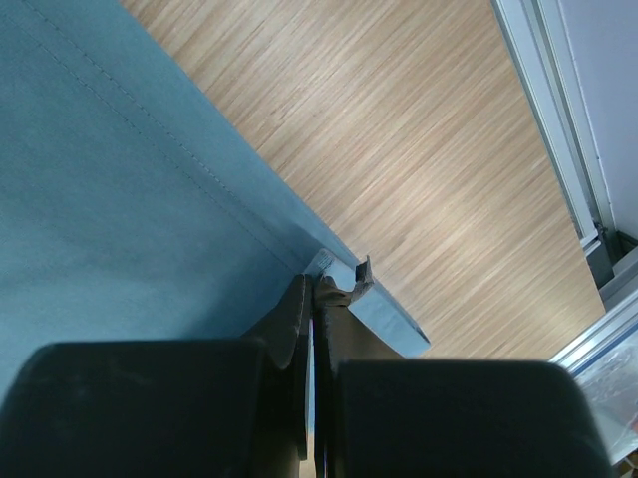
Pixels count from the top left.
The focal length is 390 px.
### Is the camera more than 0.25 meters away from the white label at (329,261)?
Nope.

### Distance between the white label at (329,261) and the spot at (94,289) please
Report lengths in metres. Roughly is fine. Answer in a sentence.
The estimated distance from the spot at (94,289) to the white label at (329,261) is 0.09 meters.

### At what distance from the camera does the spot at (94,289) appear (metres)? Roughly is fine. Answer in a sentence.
Looking through the camera, the spot at (94,289) is about 0.15 meters away.

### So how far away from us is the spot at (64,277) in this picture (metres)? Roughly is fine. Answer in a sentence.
The distance between the camera and the spot at (64,277) comes out to 0.14 meters.

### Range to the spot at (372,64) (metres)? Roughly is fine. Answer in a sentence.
The range from the camera to the spot at (372,64) is 0.14 meters.

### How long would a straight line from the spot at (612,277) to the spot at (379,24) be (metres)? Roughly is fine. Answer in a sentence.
The real-world distance between the spot at (612,277) and the spot at (379,24) is approximately 0.34 meters.

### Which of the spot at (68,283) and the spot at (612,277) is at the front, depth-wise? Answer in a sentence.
Comparing the spot at (68,283) and the spot at (612,277), the smaller distance from the camera belongs to the spot at (68,283).

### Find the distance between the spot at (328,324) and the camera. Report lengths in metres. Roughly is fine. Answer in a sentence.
Along the camera's viewing axis, the spot at (328,324) is 0.10 meters out.

